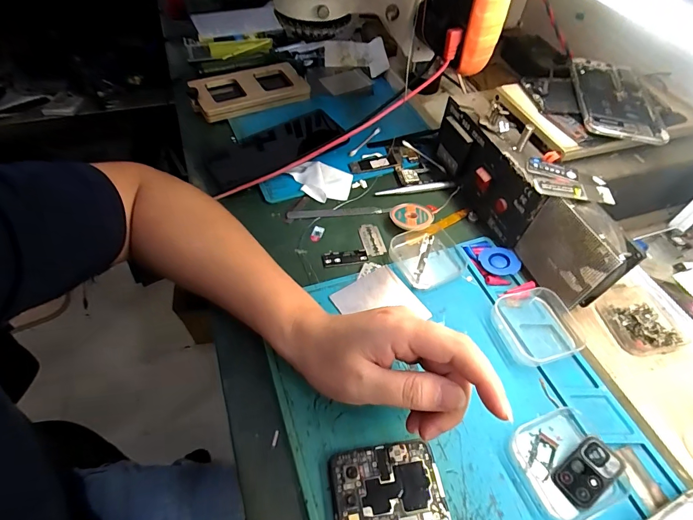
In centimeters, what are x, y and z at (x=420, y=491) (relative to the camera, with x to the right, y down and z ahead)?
(4.9, 15.3, 25.1)

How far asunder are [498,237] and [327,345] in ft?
0.776

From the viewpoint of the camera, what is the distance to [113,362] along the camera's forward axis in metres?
1.077

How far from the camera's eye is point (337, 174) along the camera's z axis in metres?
0.450

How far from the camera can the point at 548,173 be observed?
1.094ft

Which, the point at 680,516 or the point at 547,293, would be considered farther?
the point at 547,293

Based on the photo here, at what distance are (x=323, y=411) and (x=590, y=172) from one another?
0.315m

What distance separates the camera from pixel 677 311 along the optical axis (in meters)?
0.355

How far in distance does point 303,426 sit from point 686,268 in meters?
0.416

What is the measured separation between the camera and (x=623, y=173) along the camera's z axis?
348 mm

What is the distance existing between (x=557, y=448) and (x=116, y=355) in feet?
3.790

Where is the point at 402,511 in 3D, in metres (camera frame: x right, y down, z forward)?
(0.036, 0.162, 0.243)

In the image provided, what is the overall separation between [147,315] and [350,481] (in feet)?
3.511

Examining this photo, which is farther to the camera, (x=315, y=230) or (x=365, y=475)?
(x=315, y=230)

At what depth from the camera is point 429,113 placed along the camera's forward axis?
52.9 cm

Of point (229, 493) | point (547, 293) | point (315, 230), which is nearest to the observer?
point (547, 293)

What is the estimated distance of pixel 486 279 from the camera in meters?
0.360

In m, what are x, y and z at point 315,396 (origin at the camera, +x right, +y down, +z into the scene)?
(-0.024, 0.105, 0.291)

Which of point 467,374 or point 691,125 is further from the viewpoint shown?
point 691,125

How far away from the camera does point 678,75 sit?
475 mm

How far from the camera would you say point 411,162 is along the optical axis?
0.473m

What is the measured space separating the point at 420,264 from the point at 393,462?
0.180 meters

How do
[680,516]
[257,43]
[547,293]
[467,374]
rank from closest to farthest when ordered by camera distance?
[467,374] < [680,516] < [547,293] < [257,43]
